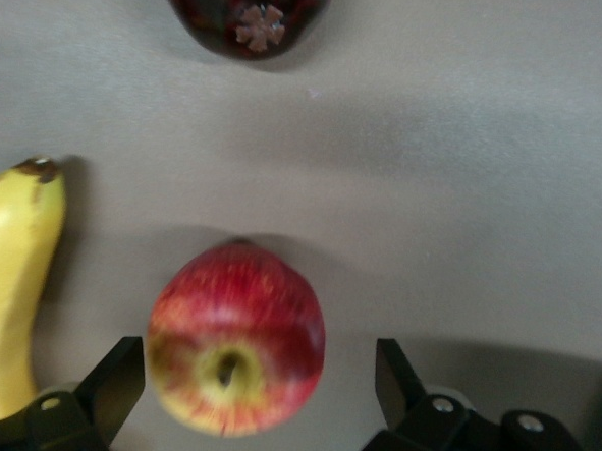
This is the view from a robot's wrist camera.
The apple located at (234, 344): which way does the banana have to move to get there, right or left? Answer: Right
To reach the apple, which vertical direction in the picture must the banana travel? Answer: Down
